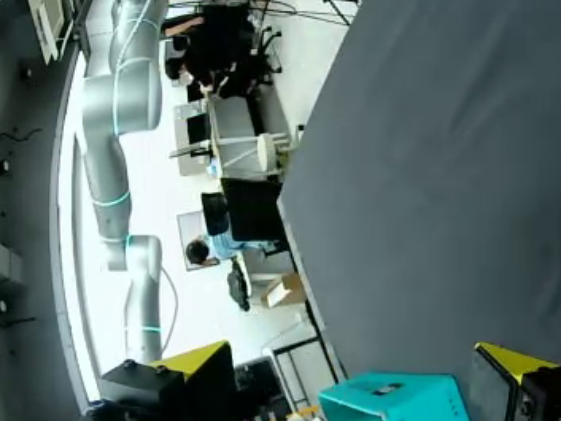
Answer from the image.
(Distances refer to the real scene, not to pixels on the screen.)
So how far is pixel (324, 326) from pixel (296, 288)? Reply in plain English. Close to 171.4 centimetres.
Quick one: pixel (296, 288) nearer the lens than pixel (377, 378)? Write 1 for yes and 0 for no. 0
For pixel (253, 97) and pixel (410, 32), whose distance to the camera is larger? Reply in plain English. Pixel (253, 97) is further.
